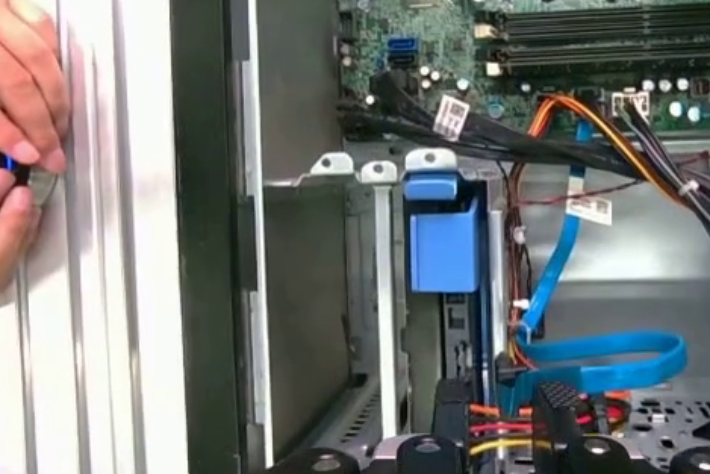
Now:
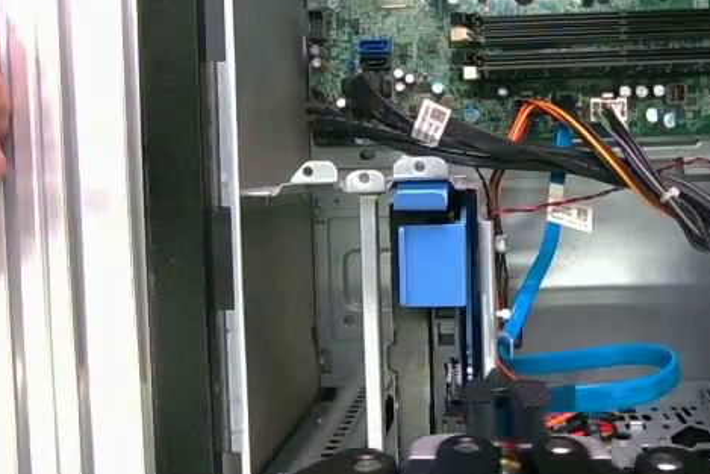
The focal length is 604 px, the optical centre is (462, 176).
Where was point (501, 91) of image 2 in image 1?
[524, 87]
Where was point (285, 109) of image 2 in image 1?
[315, 106]
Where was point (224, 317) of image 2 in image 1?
[248, 297]
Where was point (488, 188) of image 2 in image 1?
[508, 181]
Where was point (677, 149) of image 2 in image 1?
[703, 143]
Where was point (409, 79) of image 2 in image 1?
[435, 76]
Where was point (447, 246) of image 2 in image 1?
[456, 234]
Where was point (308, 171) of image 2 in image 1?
[326, 163]
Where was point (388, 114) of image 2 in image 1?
[410, 109]
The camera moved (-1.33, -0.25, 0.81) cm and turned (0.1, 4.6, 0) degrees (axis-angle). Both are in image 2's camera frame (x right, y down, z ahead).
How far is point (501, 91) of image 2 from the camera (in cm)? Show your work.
Same point in image 1: (524, 87)
Lens distortion: small
With the camera's turn undone = (524, 87) rotated by (-0.1, -4.6, 0) degrees = (475, 89)
Shift in x = 475 − 501 = -26 px
Pixels from centre = 475 − 462 = 13 px
Depth = (focal length × move right − pixels from centre × move ahead) / shift = (604 × (-1.33) − 13 × 0.81) / (-26) = (-803.32 − 10.53) / (-26) = -813.85 / (-26) = 31.3 cm
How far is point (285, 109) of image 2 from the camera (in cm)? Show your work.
Same point in image 1: (315, 106)
Lens distortion: small
With the camera's turn undone = (315, 106) rotated by (-0.1, -4.6, 0) degrees = (263, 105)
Shift in x = 263 − 285 = -22 px
Pixels from centre = 263 − 462 = -199 px
Depth = (focal length × move right − pixels from centre × move ahead) / shift = (604 × (-1.33) − (-199) × 0.81) / (-22) = (-803.32 − (-161.19)) / (-22) = -642.13 / (-22) = 29.2 cm
